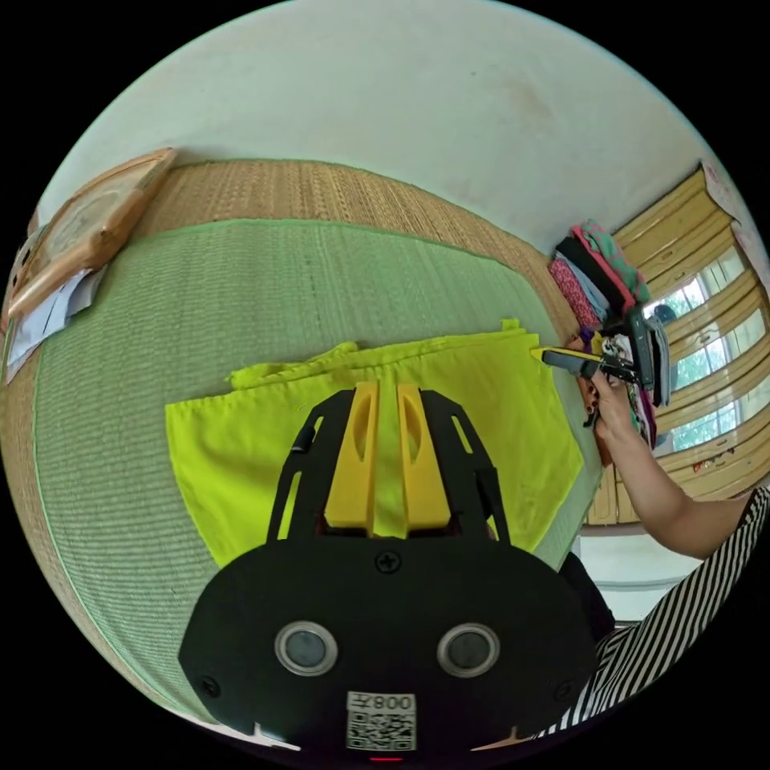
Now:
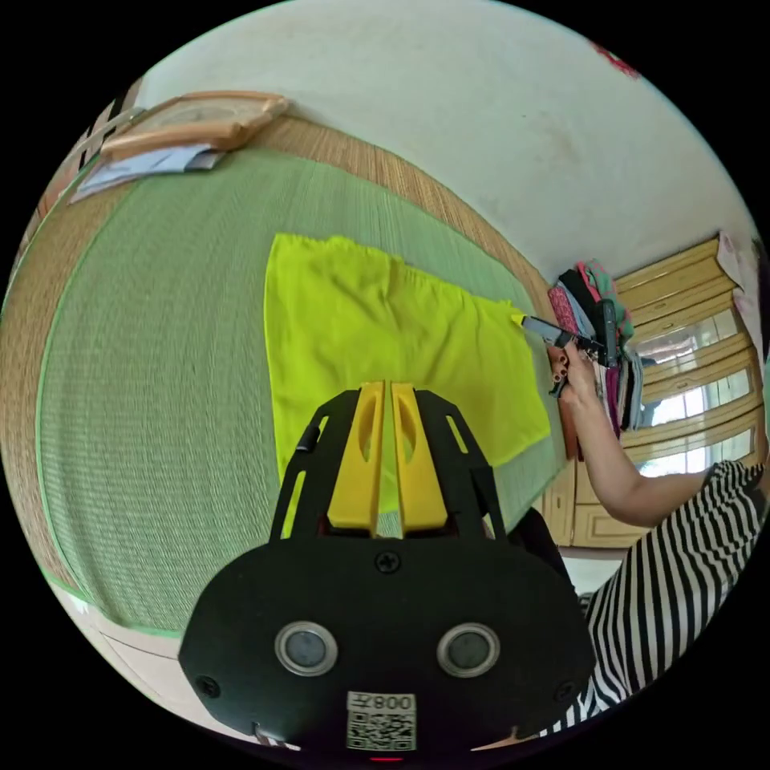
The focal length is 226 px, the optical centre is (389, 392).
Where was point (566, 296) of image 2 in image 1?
[570, 268]
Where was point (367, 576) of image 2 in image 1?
on the gripper
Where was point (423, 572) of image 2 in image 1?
on the gripper
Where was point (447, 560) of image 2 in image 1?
on the gripper
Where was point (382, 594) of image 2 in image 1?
on the gripper
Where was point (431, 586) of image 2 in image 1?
on the gripper
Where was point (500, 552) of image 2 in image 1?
on the gripper
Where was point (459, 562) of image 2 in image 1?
on the gripper
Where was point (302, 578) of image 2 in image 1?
on the gripper
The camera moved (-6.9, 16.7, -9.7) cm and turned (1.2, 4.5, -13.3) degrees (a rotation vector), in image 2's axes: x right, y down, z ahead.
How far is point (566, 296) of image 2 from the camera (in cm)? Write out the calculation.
Match in image 1: (570, 268)
Lens distortion: too large to triangulate
Depth by eye ≈ 97.9 cm
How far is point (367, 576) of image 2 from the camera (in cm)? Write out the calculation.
Match in image 1: it moves with the camera, so can't triangulate
Depth by eye ≈ 4.4 cm
